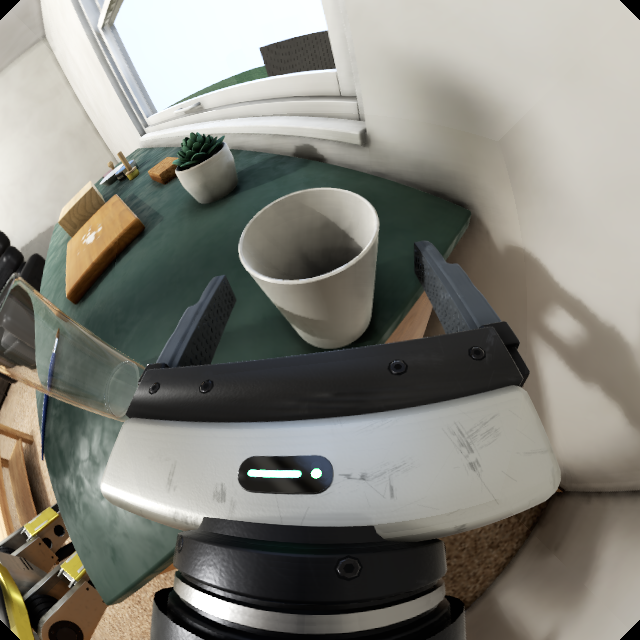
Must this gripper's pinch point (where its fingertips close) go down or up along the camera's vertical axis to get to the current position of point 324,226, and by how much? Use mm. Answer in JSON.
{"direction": "up", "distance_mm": 34}

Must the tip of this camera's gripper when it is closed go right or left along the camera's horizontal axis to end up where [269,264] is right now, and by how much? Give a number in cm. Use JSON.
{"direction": "left", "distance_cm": 3.2}

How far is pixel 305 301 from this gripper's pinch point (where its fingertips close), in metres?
0.03

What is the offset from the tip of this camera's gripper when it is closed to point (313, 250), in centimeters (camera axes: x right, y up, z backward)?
(-0.4, 2.2, -3.5)

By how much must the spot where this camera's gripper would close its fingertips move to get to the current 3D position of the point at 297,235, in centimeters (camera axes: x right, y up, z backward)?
(-1.5, 2.9, -2.1)

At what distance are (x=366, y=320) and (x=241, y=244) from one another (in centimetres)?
9.4

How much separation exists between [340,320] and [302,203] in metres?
0.08

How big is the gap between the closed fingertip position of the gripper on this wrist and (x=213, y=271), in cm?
15.1

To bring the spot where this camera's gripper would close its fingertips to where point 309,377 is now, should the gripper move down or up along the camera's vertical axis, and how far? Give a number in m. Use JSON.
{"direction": "down", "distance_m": 0.042}

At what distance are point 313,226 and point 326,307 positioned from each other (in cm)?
6.8

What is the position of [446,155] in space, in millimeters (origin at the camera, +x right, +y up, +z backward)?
(131, 170, -215)

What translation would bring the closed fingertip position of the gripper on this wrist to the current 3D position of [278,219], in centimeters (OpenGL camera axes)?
(-2.5, 3.5, -0.5)

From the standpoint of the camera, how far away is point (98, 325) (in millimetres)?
262

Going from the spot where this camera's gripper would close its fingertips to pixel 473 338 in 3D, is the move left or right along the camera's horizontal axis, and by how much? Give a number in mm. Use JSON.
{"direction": "right", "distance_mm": 40}

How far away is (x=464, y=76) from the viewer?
0.13m

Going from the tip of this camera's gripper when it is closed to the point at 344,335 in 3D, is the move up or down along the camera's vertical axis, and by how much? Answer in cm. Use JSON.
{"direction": "down", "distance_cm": 3.8}

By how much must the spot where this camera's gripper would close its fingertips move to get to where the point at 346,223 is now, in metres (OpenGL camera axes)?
(0.017, 0.033, -0.008)

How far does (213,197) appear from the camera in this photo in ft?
1.05

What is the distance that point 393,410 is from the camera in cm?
5.2

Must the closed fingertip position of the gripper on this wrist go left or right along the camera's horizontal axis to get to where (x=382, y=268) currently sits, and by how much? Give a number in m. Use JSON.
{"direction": "right", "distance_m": 0.053}
